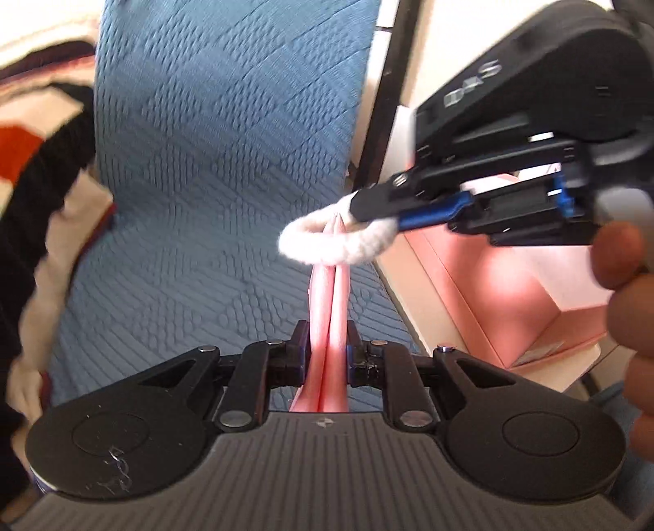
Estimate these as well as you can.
Q: in the picture how much farther away the spot at pixel <171, 63> is than the spot at pixel <442, 400>
[cm]
A: 19.6
Q: How big is the depth gap between the spot at pixel <144, 308> and the spot at pixel <167, 416>, in cm?
A: 20.9
Q: Give me the range from the camera to the spot at pixel <410, 403>. [cm]
A: 6.6
Q: Quick one: depth of the spot at pixel <206, 222>, in cm?
A: 38.0
